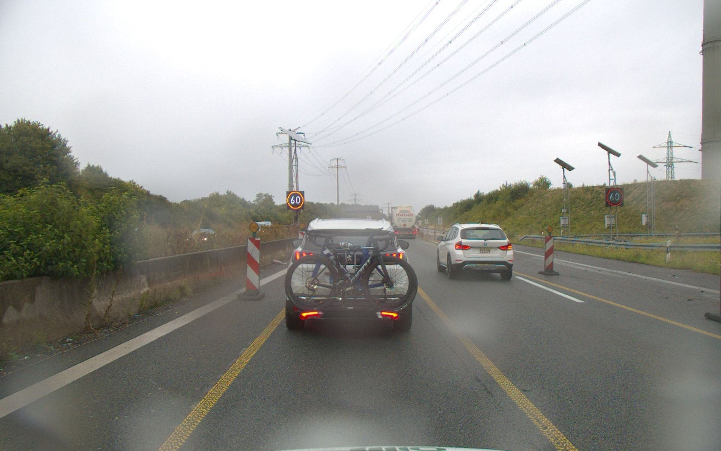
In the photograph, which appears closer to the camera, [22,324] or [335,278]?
[22,324]

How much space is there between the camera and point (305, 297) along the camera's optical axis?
806 centimetres

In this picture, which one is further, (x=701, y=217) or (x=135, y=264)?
(x=701, y=217)

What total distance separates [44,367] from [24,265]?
1.34 m

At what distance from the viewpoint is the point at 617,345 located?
25.8ft

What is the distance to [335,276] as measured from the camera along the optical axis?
7996mm

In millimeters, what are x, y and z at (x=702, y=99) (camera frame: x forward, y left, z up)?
(77316, -42891, 14854)

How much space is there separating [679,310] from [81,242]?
10.1 meters

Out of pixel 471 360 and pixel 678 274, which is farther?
pixel 678 274

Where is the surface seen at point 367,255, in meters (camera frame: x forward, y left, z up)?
(7.71, -0.02, -0.41)

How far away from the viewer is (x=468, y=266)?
16.0m

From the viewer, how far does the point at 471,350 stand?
24.5 feet

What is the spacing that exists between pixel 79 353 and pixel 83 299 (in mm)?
1463

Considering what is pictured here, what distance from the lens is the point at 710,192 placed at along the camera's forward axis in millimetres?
62328

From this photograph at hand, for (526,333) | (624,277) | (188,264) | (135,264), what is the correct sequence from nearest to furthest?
(526,333), (135,264), (188,264), (624,277)

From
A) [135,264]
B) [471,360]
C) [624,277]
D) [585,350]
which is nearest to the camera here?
[471,360]

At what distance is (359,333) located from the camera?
761 cm

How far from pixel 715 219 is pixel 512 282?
2013 inches

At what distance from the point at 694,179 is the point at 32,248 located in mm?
70825

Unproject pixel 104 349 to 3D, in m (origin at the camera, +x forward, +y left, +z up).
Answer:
(7.26, 3.14, -1.46)

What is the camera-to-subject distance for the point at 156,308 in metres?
10.6

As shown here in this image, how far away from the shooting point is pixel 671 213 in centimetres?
6278

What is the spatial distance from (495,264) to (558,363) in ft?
30.4
